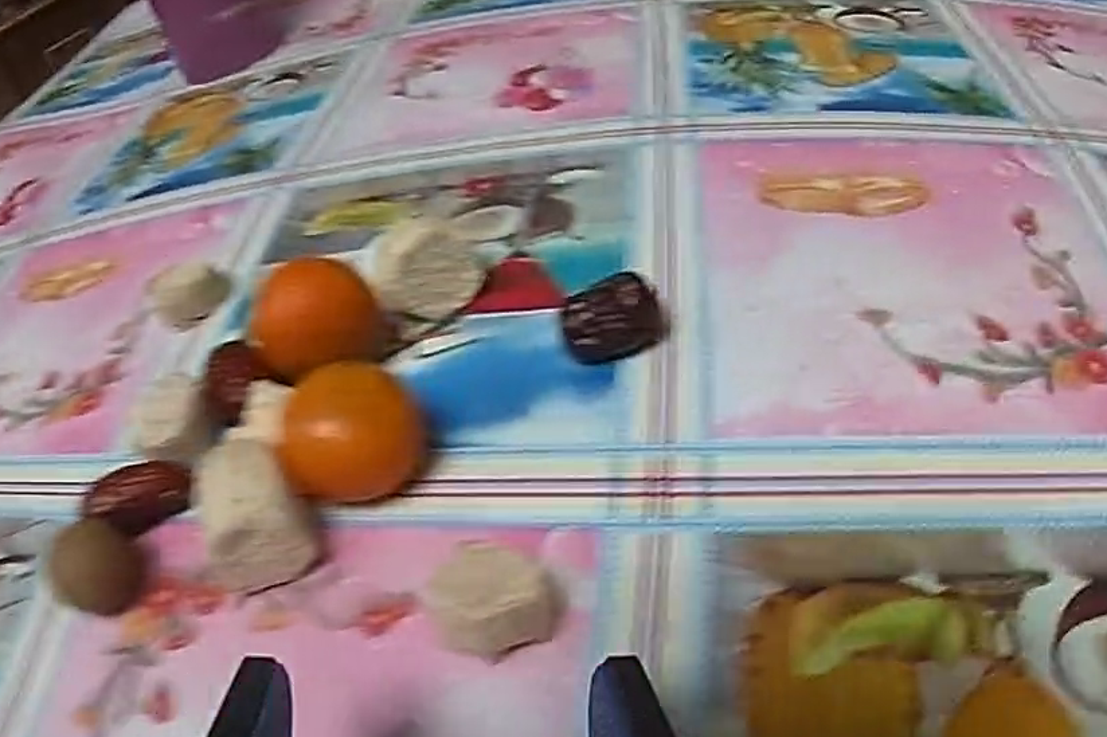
If you widened the canvas to add room next to the pale block at x=493, y=598 on the side away from the kiwi, which edge would you extend, right or left?
Answer:
right
From the camera's view, would pushing the pale block at x=493, y=598 on its right side make it slide toward the kiwi?
Answer:
yes
